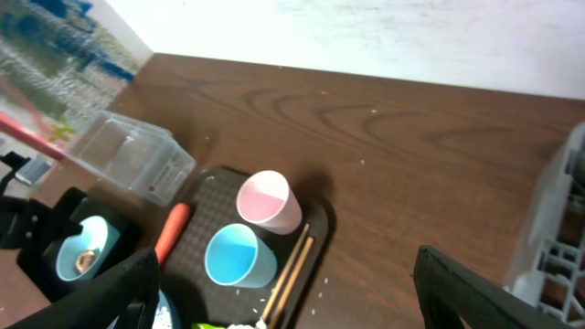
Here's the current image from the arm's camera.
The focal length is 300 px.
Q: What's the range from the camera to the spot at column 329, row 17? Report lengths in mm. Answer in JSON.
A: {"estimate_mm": 489}
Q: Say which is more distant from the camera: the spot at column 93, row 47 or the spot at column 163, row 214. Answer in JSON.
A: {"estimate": "spot at column 93, row 47"}
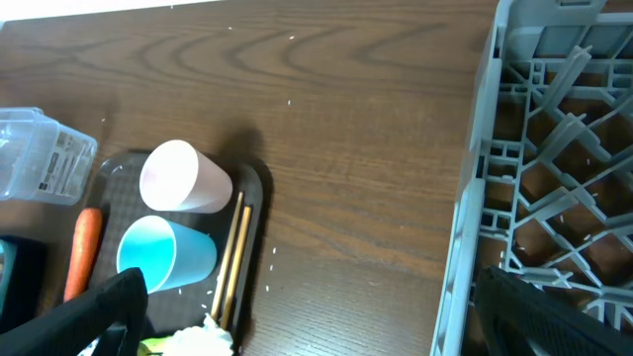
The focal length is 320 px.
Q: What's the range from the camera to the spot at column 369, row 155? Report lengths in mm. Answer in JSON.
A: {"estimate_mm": 359}
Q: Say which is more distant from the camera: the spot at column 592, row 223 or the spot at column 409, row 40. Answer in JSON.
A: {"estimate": "spot at column 409, row 40"}
